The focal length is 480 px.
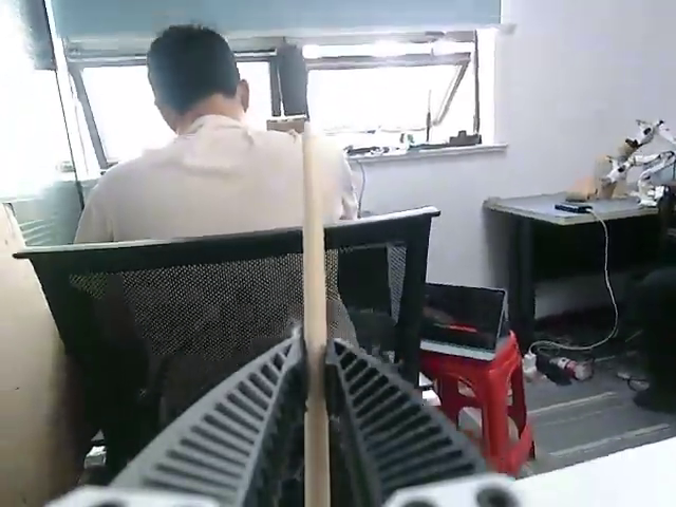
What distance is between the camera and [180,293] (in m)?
0.606

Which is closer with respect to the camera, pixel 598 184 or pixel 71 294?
pixel 71 294

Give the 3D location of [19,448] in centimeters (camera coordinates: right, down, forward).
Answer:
(-62.0, 37.6, 92.7)

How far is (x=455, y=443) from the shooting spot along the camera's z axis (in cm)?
8.7

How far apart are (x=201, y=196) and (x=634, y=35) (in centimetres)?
274.9

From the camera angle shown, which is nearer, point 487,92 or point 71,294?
point 71,294

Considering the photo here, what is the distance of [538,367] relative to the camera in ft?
7.094

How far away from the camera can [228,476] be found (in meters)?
0.082

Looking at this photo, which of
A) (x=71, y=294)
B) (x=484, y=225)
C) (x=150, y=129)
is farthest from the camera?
(x=484, y=225)

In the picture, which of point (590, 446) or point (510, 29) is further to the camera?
point (510, 29)

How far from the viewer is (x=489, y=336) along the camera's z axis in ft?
4.748

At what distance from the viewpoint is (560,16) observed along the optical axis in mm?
2469

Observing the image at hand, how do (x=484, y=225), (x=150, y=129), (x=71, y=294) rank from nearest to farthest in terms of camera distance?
(x=71, y=294) → (x=150, y=129) → (x=484, y=225)

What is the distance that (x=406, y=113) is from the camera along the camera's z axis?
2.627m

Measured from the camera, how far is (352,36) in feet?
7.918

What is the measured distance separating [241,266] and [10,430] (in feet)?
2.188

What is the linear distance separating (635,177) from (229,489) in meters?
2.776

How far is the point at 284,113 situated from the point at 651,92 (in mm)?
1995

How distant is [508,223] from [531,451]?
134.8 cm

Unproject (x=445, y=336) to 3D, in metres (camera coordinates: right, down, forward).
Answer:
(0.345, 0.260, 1.531)

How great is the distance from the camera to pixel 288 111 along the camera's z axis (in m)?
2.432

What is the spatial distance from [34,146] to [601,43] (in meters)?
2.704

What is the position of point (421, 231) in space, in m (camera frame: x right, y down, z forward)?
(0.108, -0.030, 0.613)
